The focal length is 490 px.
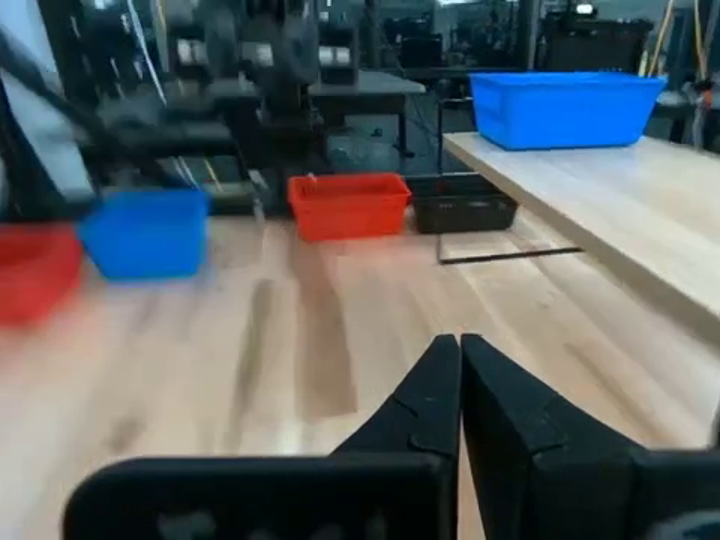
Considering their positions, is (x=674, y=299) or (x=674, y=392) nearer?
(x=674, y=299)

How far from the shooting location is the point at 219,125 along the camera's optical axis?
3.855 ft

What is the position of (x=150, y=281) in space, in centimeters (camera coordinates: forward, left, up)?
(56.1, 22.6, -1.2)

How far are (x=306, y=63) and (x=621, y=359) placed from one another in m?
0.411

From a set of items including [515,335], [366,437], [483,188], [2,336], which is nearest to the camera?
[366,437]

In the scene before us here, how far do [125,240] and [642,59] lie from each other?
2.673m

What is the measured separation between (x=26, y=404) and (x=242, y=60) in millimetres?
359

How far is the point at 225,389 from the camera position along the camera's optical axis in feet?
1.237

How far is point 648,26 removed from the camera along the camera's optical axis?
2.241 meters

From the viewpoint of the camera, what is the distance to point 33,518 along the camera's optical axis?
0.285 meters

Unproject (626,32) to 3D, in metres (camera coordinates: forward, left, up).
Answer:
(2.253, -1.310, 1.172)

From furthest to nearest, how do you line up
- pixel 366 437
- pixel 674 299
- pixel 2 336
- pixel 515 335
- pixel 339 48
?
pixel 339 48, pixel 2 336, pixel 515 335, pixel 674 299, pixel 366 437

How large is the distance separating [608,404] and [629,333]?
0.107 meters

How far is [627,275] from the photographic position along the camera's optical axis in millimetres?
199

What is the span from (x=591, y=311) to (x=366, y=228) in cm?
31.0

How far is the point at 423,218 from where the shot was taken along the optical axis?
26.03 inches

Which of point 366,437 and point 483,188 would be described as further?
point 483,188

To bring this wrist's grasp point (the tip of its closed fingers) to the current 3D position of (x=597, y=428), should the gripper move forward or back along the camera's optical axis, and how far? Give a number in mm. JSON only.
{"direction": "back", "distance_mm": 45}

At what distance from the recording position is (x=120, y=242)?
540 mm

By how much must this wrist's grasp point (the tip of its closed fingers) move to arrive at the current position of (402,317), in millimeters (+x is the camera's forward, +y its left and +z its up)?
(352, -19, -25)

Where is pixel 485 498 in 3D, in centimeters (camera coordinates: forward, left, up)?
(7.9, -2.1, -3.8)

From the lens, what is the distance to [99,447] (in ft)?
1.085

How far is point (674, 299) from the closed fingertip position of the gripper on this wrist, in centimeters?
11.4

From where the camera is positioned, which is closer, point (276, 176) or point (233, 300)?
point (233, 300)

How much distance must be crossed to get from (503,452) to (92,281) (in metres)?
0.587

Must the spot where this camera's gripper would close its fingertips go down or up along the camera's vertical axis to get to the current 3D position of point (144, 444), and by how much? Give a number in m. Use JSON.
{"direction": "down", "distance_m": 0.094}

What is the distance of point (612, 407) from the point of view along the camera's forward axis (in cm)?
32.7
